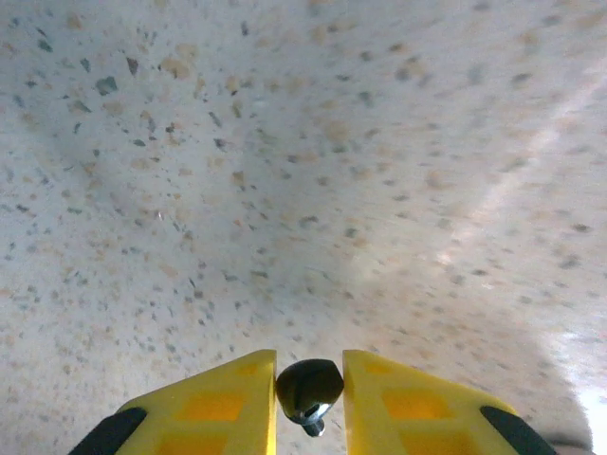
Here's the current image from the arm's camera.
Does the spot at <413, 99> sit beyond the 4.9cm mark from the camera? yes
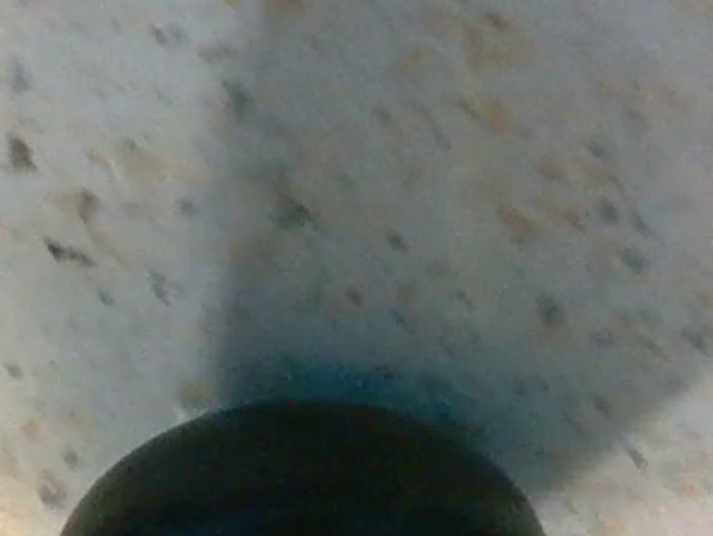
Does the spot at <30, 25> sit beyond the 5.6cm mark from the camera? yes
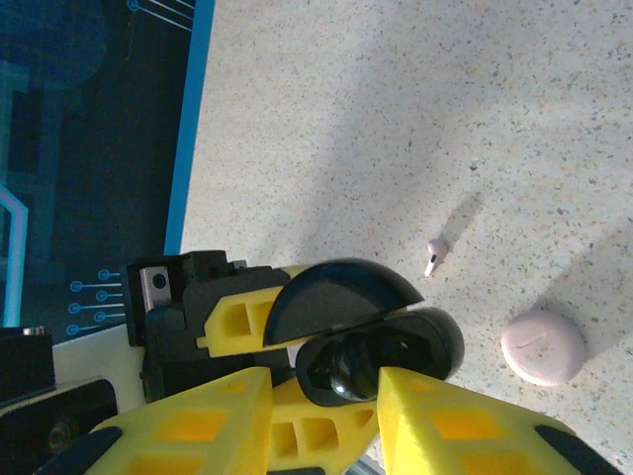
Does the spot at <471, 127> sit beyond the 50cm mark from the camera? no
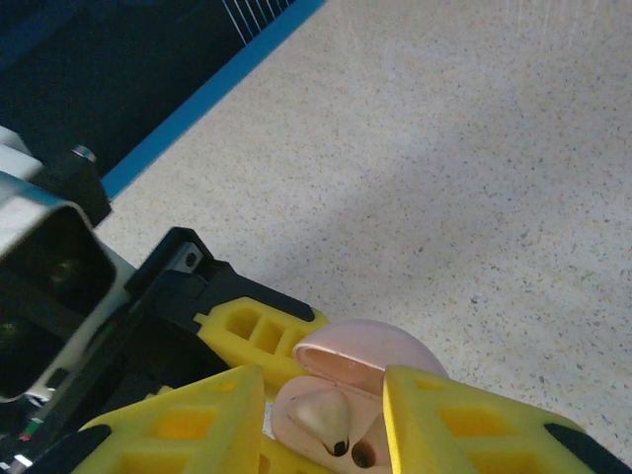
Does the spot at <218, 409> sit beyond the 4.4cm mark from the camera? yes
